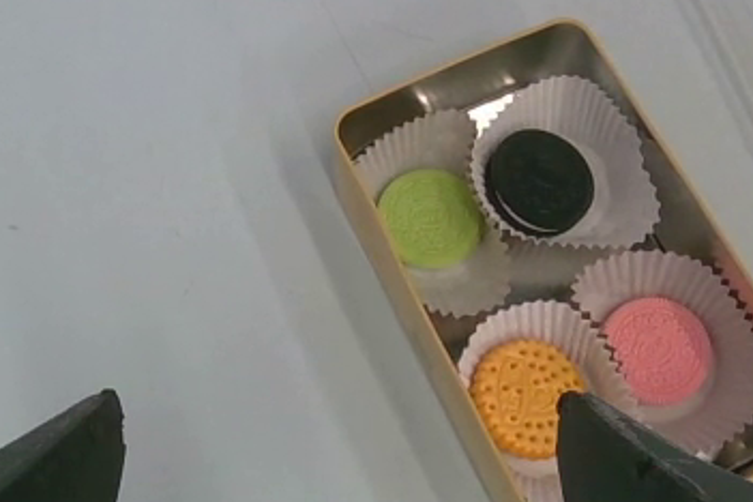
To check whether a tray fits between them, you run a ruler from the pink cookie near (657, 350) toward the black cookie near (543, 174). Which way in the picture does it point, left or right?
=> left
Which side of the black cookie near (543, 174), left or right in the camera view, faces away from the green cookie near (427, 217)?
=> right
If the green cookie near (427, 217) is tapped gently on its left side as the camera sees it, so it shifts a bit, are the pink cookie near (657, 350) and the green cookie near (427, 217) closer together or further apart afterwards?
=> closer together
Would the left arm have the shorter reach to the orange cookie near (526, 395), if arms stood at the photo's left and right edges?
=> no
